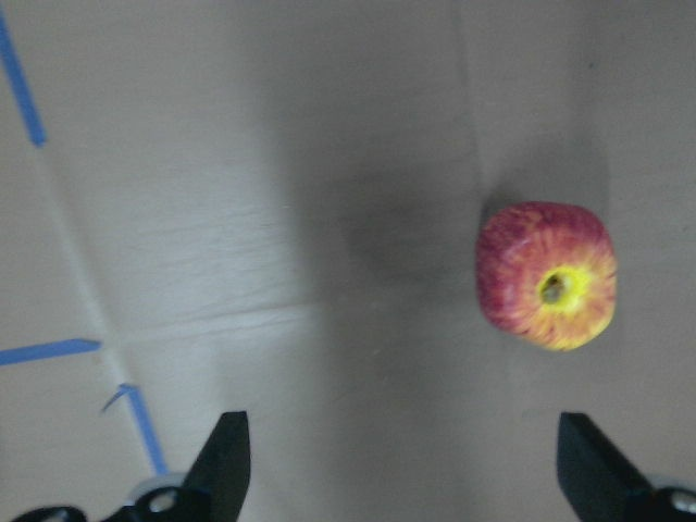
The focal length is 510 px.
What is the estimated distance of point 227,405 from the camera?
33.9 cm

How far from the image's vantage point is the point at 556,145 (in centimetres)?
28.0

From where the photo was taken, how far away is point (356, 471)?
350 millimetres

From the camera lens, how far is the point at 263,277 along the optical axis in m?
0.310

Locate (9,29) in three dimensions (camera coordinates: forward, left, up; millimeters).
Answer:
(272, 188, 125)

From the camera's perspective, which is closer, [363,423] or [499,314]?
[499,314]

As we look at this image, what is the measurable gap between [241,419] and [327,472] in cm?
24.1

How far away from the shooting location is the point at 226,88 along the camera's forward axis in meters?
0.277

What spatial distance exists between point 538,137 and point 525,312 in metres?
0.098

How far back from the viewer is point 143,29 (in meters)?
0.269

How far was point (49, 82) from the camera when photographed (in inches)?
11.01

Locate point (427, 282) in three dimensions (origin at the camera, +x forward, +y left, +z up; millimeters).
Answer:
(307, -42, -13)

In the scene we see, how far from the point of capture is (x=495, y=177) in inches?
11.27

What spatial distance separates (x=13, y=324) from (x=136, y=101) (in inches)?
6.69

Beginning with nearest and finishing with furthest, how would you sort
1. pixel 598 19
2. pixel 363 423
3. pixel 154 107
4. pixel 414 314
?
pixel 598 19 < pixel 154 107 < pixel 414 314 < pixel 363 423

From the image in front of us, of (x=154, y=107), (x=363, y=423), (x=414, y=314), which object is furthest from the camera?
(x=363, y=423)

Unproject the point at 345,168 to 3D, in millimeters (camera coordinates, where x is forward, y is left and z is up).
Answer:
(288, 7, 52)

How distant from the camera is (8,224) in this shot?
30.6 cm

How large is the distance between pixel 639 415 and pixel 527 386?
78 millimetres

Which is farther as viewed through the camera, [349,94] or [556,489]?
[556,489]

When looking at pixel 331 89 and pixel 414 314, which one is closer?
pixel 331 89

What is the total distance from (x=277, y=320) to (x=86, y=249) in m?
0.124

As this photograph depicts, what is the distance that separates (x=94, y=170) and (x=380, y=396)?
22.2 centimetres
